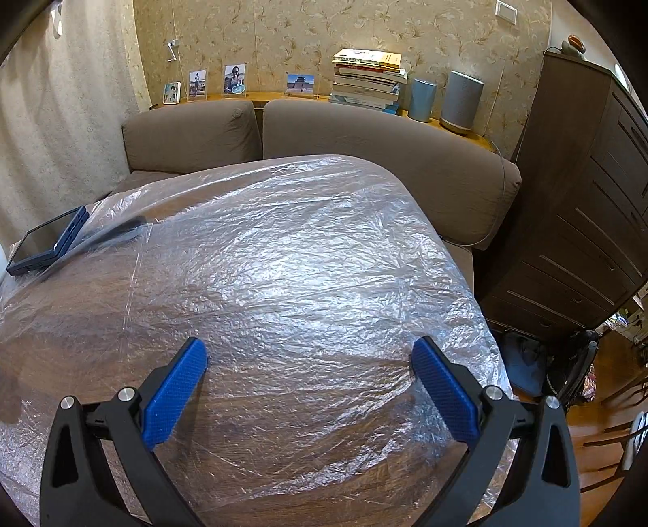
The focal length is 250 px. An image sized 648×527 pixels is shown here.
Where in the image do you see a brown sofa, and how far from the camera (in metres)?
(365, 142), 0.701 metres

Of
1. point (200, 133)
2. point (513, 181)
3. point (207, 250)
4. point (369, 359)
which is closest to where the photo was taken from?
point (369, 359)

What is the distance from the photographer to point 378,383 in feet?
0.34

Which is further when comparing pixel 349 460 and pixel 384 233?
pixel 384 233

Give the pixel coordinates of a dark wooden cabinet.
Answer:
[587,195]

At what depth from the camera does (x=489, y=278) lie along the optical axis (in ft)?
2.57

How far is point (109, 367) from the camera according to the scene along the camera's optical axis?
0.331ft

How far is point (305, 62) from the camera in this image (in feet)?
2.49

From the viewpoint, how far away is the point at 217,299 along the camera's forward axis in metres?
0.13

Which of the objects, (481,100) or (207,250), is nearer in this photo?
(207,250)

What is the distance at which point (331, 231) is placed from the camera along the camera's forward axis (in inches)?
6.18

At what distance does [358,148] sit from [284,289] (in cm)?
73.4

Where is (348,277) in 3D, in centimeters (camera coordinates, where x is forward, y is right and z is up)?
(13.7, 2.0, -0.2)

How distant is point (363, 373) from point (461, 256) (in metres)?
0.84

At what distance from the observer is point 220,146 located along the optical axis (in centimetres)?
87.2

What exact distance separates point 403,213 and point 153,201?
8.07 inches

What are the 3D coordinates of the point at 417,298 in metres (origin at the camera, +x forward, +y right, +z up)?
(0.128, 0.057, -0.014)

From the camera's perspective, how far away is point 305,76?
79.1 centimetres

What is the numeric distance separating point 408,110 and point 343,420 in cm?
99.7
